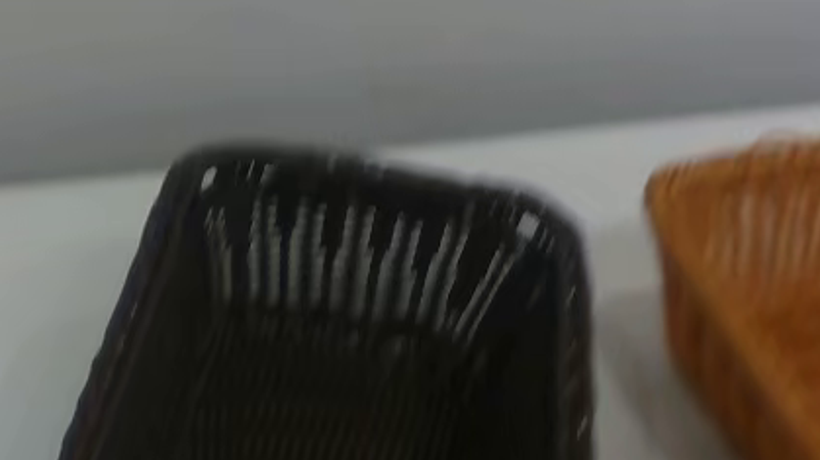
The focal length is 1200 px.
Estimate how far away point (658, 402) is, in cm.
67.5
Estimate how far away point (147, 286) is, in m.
0.583
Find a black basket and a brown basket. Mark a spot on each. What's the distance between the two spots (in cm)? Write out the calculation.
Black basket: pixel (339, 382), depth ≈ 66.6 cm
Brown basket: pixel (756, 226), depth ≈ 68.3 cm
Difference across the image ≈ 25.2 cm
Depth difference = 68.3 - 66.6 = 1.7 cm
Total distance = √(difference across the image² + depth difference²) = √(25.2² + 1.7²) = 25.3 cm
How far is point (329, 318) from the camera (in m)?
0.692
